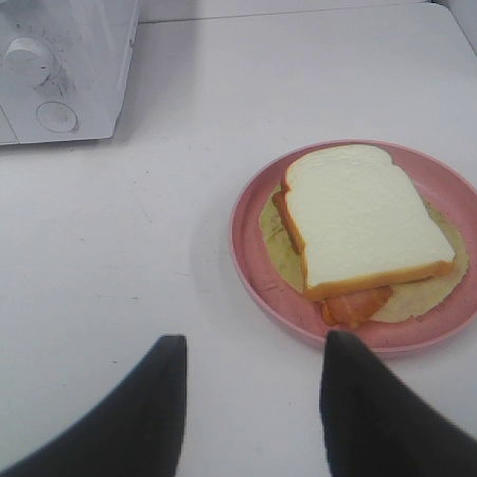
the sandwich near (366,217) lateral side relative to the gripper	Right
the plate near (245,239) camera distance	436 millimeters
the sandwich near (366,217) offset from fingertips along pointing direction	273 millimeters
